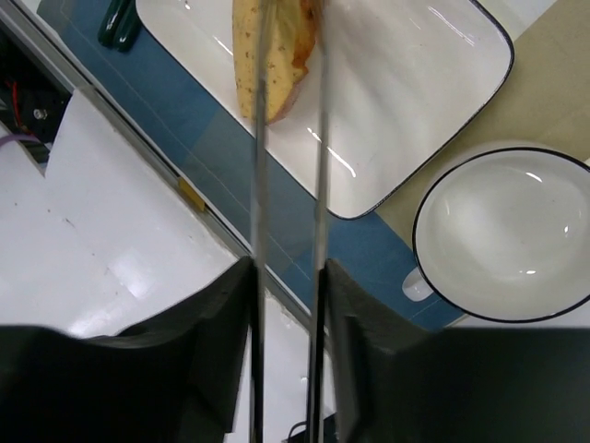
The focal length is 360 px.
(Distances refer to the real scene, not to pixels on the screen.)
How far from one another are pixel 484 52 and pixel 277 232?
20.1 cm

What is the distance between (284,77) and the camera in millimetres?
225

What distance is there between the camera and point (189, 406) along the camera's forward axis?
70mm

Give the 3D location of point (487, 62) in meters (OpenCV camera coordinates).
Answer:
(0.107, -0.091, 0.208)

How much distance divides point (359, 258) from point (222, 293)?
0.206 meters

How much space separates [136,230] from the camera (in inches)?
15.04

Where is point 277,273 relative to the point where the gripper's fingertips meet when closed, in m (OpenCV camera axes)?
(-0.018, 0.031, 0.182)

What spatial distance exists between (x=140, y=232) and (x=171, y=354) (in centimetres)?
35.4

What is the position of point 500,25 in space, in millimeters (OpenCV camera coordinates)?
(111, -109, 201)

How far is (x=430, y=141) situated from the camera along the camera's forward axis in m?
0.238

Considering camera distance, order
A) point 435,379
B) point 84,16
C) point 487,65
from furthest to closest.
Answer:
point 84,16, point 487,65, point 435,379

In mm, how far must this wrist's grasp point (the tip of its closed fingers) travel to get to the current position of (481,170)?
142

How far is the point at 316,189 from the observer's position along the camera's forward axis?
27.6 cm

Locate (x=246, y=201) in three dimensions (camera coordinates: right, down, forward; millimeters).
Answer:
(-50, -15, 322)

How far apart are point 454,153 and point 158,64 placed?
26.0 cm

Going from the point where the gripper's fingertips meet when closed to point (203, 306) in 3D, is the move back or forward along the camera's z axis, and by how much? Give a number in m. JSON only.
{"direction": "back", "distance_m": 0.057}

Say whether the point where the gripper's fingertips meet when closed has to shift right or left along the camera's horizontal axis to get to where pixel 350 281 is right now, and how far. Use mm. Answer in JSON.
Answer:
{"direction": "right", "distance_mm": 21}

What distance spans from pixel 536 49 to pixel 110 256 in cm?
43.6

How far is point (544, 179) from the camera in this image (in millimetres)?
210

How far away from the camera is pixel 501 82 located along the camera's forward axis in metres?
0.205

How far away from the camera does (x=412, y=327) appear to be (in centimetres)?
7.9

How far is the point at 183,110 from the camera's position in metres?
0.321

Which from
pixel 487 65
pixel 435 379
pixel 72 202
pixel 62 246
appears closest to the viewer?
pixel 435 379

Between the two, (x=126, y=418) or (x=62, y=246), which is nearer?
(x=126, y=418)

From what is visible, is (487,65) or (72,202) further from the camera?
(72,202)

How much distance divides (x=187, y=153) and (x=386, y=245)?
196 mm
